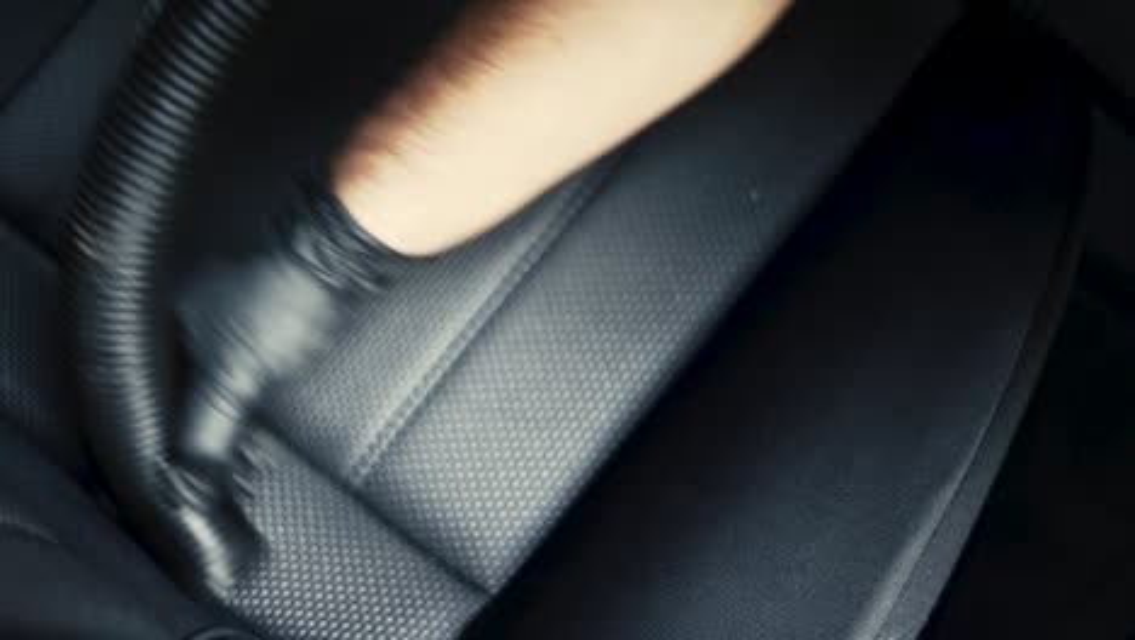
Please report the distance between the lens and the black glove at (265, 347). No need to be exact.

Roughly 103 centimeters

